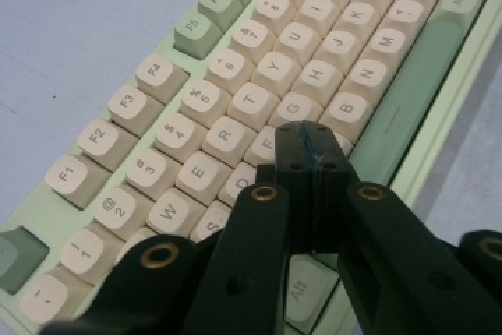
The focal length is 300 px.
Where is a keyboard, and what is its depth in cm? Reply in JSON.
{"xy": [219, 110], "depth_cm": 13.1}
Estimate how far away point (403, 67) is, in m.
0.128
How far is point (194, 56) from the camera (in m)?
0.146
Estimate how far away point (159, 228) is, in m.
0.113
